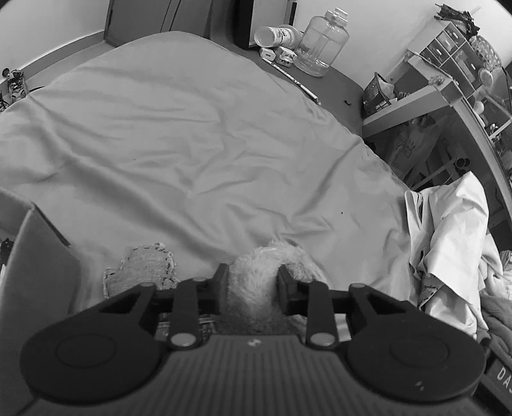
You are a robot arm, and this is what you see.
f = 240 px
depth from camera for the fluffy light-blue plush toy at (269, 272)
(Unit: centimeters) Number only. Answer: 13.4
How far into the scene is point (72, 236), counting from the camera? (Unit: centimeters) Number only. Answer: 15.2
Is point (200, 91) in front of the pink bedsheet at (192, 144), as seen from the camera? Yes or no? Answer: No.
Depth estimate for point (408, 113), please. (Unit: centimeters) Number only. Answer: 41.2
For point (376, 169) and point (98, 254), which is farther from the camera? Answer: point (376, 169)
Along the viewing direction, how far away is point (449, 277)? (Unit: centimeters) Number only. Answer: 24.7
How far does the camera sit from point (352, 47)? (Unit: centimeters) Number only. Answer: 64.0
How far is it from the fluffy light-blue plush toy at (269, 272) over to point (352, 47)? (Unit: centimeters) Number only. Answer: 87.5
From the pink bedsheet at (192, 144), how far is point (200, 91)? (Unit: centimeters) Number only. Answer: 9.8
